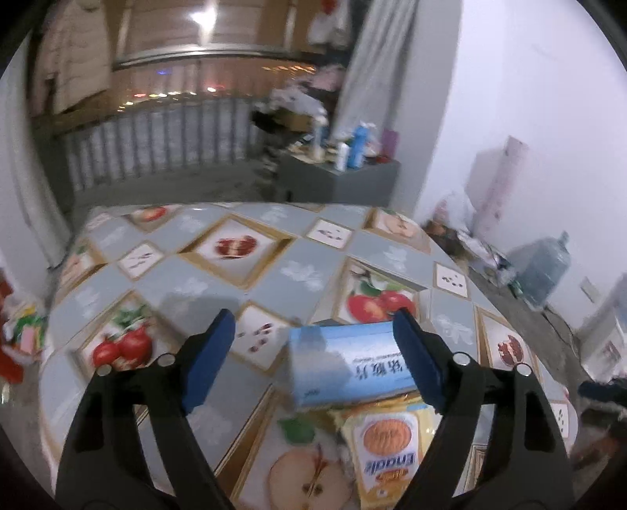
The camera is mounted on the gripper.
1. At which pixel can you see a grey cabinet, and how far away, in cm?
[341, 181], 88.4 cm
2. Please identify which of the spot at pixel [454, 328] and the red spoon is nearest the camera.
Not found
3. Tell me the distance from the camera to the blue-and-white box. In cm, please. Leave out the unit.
17.9
